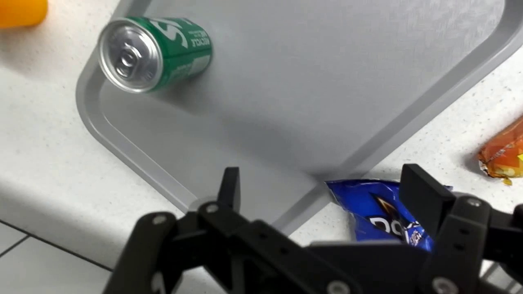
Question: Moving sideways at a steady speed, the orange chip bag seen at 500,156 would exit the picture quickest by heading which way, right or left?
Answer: Right.

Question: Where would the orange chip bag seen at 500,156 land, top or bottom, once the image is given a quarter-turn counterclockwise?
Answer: Top.

